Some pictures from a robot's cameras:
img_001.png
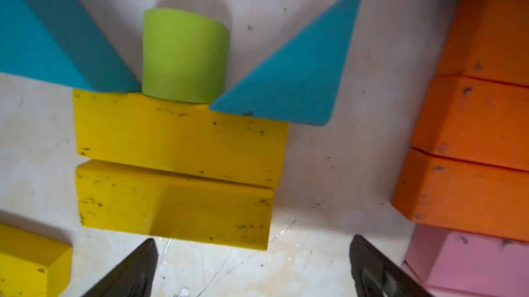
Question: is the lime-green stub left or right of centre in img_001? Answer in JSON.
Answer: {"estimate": "left"}

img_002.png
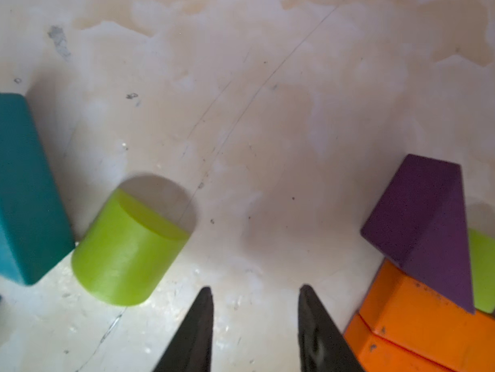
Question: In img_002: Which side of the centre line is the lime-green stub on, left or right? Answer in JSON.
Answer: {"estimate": "right"}

